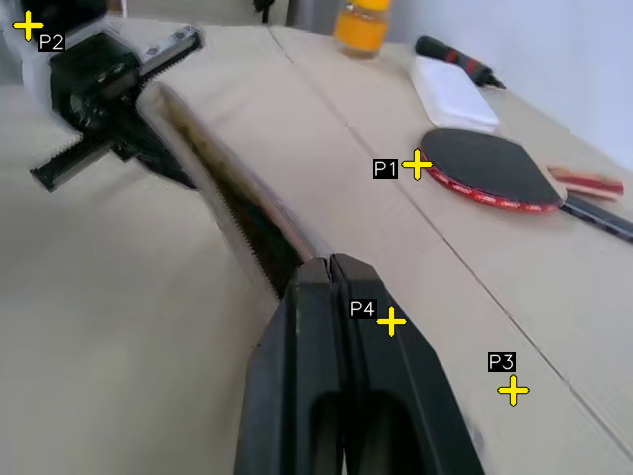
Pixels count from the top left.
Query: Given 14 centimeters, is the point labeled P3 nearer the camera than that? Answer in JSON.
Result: {"answer": false}
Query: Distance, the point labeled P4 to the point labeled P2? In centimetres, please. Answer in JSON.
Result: {"answer_cm": 23.6}
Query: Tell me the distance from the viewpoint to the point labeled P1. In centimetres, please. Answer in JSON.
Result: {"answer_cm": 41.2}
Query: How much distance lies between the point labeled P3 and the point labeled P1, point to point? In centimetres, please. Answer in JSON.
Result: {"answer_cm": 24.7}
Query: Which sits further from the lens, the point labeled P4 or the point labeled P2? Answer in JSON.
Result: {"answer": "point labeled P2"}
